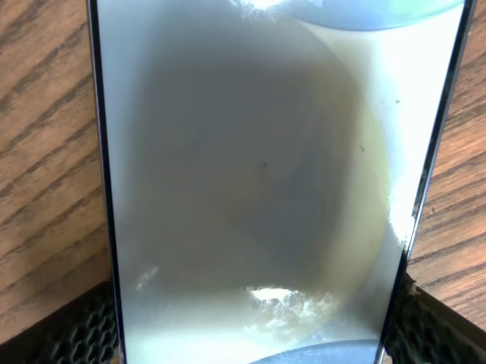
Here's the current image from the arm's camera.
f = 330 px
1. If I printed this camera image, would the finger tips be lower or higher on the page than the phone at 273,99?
lower
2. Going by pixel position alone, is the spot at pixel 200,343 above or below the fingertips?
below
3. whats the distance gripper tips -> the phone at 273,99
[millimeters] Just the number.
57
